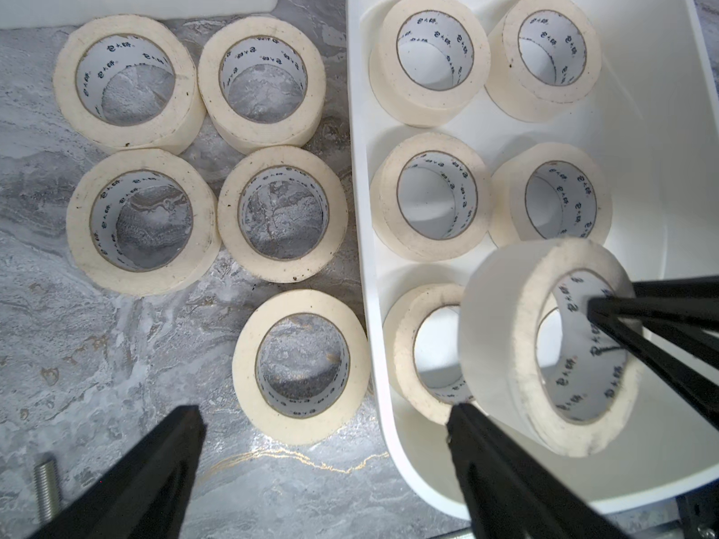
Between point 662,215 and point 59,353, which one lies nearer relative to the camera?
point 59,353

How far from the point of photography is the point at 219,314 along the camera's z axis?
27.1 centimetres

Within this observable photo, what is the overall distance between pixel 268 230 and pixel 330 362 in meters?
0.13

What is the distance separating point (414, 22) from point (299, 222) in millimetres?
225

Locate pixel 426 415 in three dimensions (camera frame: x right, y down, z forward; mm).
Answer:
(57, 119, 282)

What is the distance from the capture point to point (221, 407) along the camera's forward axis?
0.27 m

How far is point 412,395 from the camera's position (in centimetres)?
27.8

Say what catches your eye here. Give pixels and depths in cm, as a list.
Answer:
- rolls (427,196): 32.5 cm

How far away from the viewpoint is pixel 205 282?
0.27 meters

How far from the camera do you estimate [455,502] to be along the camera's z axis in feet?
0.73

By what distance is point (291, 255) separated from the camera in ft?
0.95

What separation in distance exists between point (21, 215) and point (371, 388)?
35.2cm

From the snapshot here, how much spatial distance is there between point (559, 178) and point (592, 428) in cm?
23.3

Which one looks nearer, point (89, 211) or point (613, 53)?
point (89, 211)

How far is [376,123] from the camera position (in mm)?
316

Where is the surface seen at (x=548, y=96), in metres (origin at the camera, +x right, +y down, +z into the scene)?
(0.189, -0.165, 0.322)

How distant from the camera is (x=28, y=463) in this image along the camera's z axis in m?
0.23
